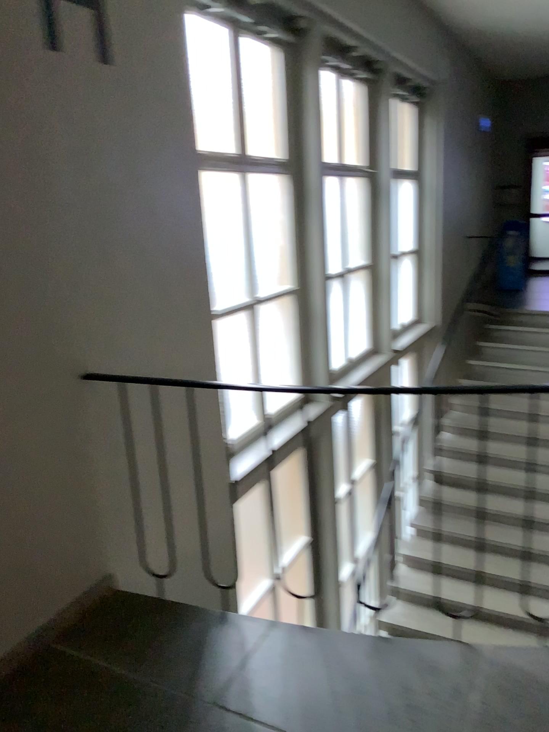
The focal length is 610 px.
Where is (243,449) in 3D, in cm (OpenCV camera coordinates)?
(-19, 58, 383)

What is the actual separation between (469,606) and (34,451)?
160 centimetres

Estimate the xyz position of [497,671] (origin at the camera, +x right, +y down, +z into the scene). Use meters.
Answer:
(0.71, 1.00, 1.93)

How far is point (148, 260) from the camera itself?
2635 mm

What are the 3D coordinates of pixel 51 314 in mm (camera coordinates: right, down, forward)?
(-794, -155, 2166)

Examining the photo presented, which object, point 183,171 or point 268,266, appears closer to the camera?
point 183,171

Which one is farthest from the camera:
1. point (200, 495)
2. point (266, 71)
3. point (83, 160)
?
point (266, 71)

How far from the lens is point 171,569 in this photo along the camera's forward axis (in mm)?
2912

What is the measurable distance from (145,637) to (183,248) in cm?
167

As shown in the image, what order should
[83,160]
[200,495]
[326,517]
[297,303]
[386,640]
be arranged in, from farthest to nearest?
[326,517], [297,303], [200,495], [83,160], [386,640]

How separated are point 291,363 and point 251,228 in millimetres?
1142

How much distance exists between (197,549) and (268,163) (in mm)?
2531

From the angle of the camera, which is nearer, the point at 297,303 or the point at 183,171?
the point at 183,171

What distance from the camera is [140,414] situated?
104 inches

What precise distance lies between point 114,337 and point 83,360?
0.64 ft

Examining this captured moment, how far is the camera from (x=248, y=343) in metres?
3.99

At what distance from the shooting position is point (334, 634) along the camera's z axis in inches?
83.5

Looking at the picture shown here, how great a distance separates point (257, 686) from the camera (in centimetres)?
193

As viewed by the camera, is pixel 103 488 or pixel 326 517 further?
pixel 326 517

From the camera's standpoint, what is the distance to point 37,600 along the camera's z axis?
218 centimetres

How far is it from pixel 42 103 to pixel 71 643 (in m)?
1.89

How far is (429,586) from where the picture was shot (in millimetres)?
2102

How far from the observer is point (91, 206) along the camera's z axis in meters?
2.30
